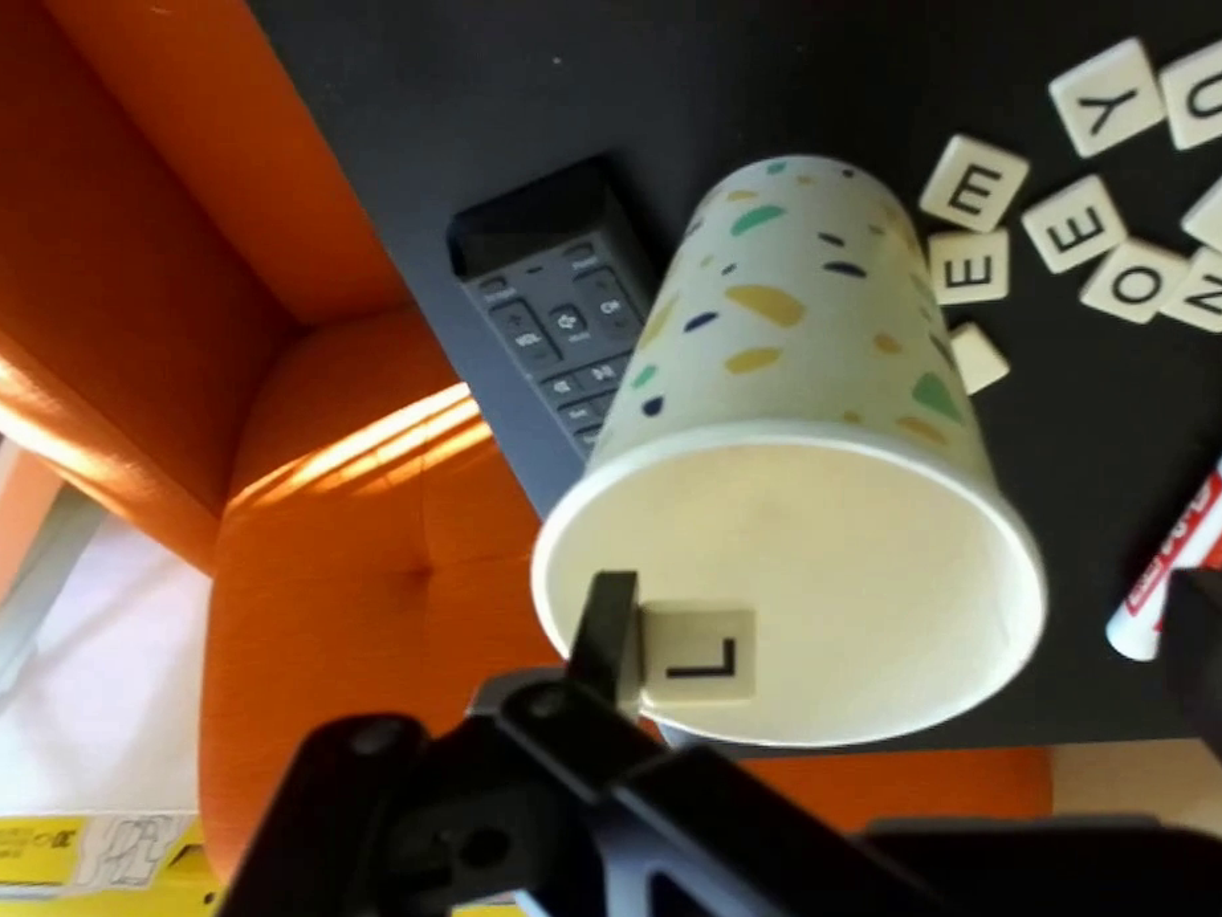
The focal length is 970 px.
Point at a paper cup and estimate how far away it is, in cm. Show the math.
Location: (802, 541)
Endpoints: (668, 274), (848, 742)
Span in the image = √((848 - 668)² + (742 - 274)²) = 501 px
Real span ≈ 10.0 cm
Depth = focal length · real span / span in the image = 970 · 10.0 / 501 = 19.4 cm
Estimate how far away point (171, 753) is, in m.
0.836
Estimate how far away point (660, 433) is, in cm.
14.2
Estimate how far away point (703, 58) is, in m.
0.209
